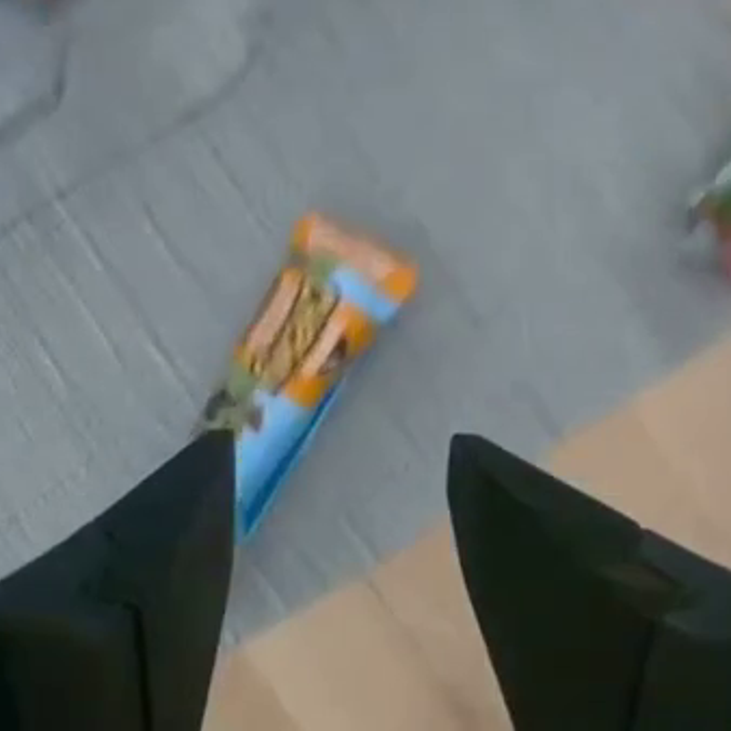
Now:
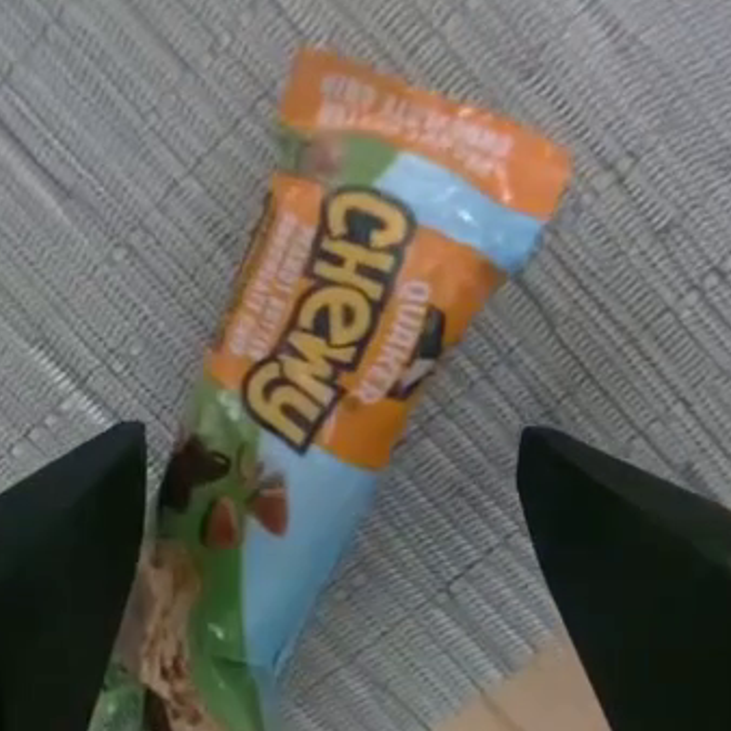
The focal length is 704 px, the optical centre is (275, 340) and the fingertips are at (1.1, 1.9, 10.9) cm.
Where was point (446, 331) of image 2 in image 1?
[348, 348]
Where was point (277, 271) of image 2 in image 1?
[276, 310]
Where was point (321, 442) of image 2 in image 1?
[284, 391]
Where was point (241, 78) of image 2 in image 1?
[275, 215]
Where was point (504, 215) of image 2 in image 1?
[384, 299]
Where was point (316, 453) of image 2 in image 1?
[281, 396]
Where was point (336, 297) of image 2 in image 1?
[300, 325]
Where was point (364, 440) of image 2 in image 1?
[304, 392]
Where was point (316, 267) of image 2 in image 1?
[294, 310]
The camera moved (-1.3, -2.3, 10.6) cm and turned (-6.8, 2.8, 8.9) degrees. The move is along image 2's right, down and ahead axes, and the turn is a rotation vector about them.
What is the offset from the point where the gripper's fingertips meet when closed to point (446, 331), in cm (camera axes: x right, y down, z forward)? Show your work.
Same point in image 1: (348, 348)
Lens distortion: small
Without the rotation = (348, 348) rotated by (6.8, -2.8, -8.9) degrees = (308, 256)
Parallax in x = 308 − 446 = -138 px
Pixels from centre = 308 − 275 = 33 px
Depth = (focal length × move right − pixels from centre × move ahead) ÷ parallax = (704 × (-1.3) − 33 × 10.6) ÷ (-138) = (-915.2 − 349.8) ÷ (-138) = -1265 ÷ (-138) = 9.2 cm
Right of the camera = (x − centre x) × depth ÷ focal length = (446 − 275) × 9.2 ÷ 704 = 2.2 cm
Down from the camera = (y − centre y) × depth ÷ focal length = (331 − 340) × 9.2 ÷ 704 = -0.1 cm
Offset = (right, down, depth) − fingertips = (2.2, -0.1, 9.2) − (1.1, 1.9, 10.9) = (1.1, -2.0, -1.7) cm
Would closing now pinch that exact spot? no
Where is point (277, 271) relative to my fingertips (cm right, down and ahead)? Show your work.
Same point in image 1: (276, 310)
Lens distortion: small
Without the rotation = (276, 310) rotated by (6.8, -2.8, -8.9) degrees = (230, 229)
Parallax in x = 230 − 277 = -47 px
Pixels from centre = 230 − 275 = -45 px
Depth = (focal length × move right − pixels from centre × move ahead) ÷ parallax = (704 × (-1.3) − (-45) × 10.6) ÷ (-47) = (-915.2 − (-477)) ÷ (-47) = -438.2 ÷ (-47) = 9.3 cm
Right of the camera = (x − centre x) × depth ÷ focal length = (277 − 275) × 9.3 ÷ 704 = 0.0 cm
Down from the camera = (y − centre y) × depth ÷ focal length = (271 − 340) × 9.3 ÷ 704 = -0.9 cm
Offset = (right, down, depth) − fingertips = (0.0, -0.9, 9.3) − (1.1, 1.9, 10.9) = (-1.1, -2.8, -1.6) cm
Would closing now pinch that exact spot? no
